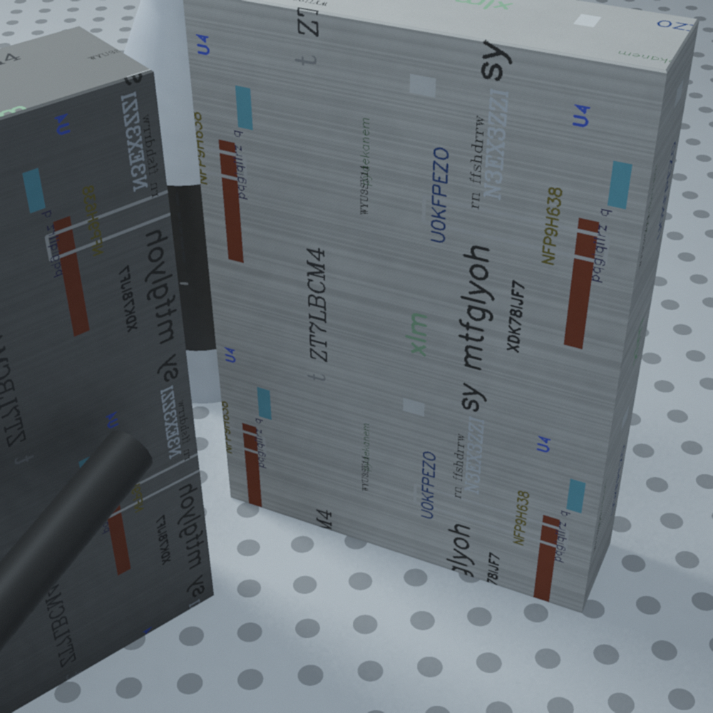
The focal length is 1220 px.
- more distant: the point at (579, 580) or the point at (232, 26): point at (579, 580)
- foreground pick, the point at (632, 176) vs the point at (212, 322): point at (632, 176)
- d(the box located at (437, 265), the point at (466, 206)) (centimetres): 3.4
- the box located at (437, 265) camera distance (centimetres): 52.2
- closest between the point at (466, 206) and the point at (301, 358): point at (466, 206)
